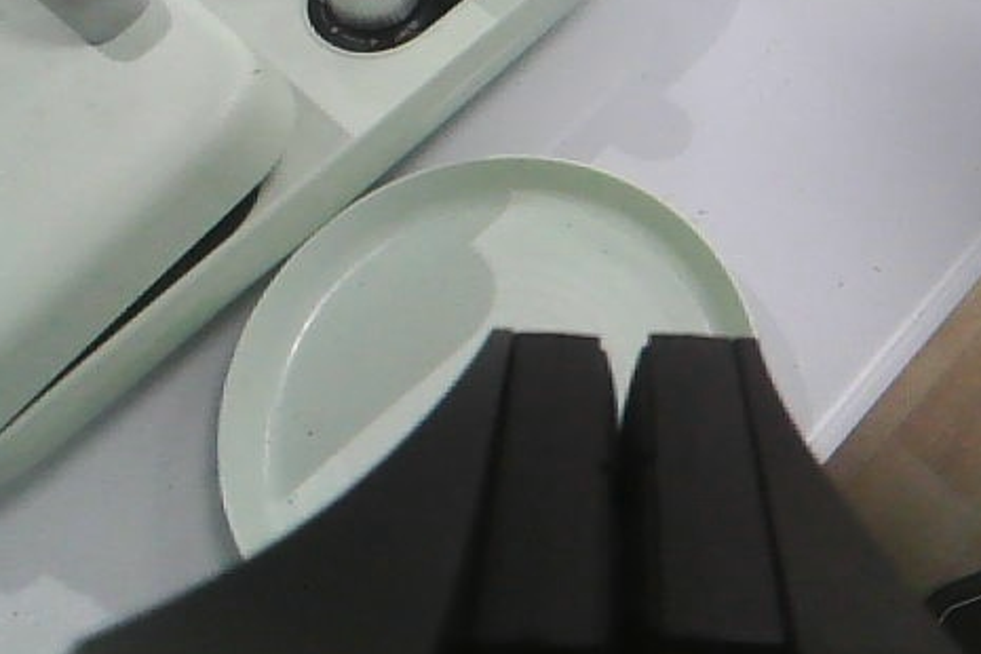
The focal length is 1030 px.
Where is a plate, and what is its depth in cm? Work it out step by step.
Location: (374, 317)
Edges: (222, 409), (679, 218)
Size in pixels = sqrt((679 - 222)^2 + (409 - 218)^2) = 495 px
Physical size ≈ 17.2 cm
Distance = focal length * physical size / size in pixels = 1030 * 17.2 / 495 = 35.8 cm
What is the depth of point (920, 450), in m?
1.172
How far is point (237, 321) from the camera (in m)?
0.387
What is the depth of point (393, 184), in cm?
38.8
